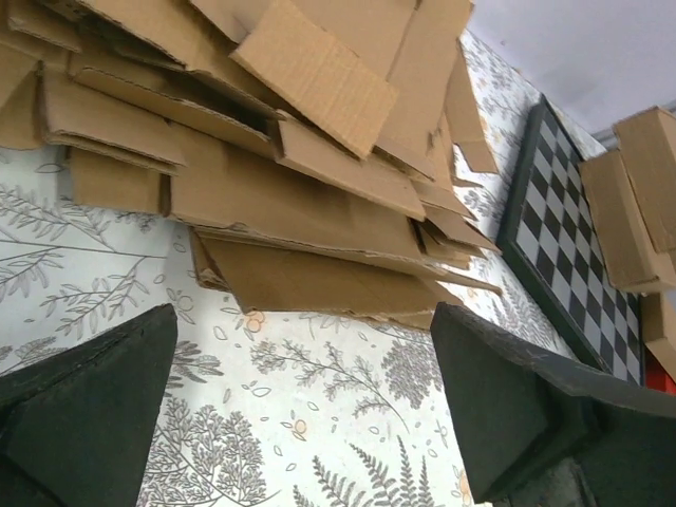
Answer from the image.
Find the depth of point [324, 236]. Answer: 26.1 cm
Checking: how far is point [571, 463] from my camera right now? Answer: 7.3 cm
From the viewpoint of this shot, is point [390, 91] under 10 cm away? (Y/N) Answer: N
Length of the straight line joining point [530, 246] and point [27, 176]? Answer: 43.6 cm
